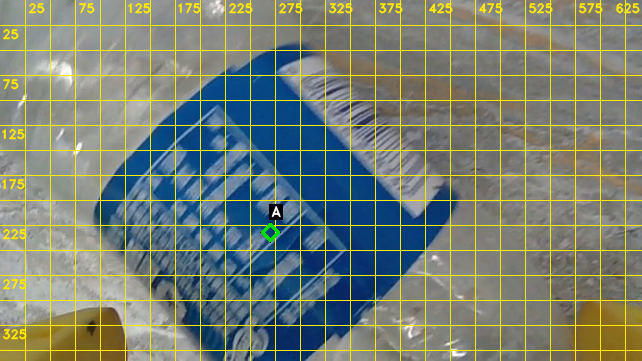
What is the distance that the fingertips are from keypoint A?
3.4 centimeters.
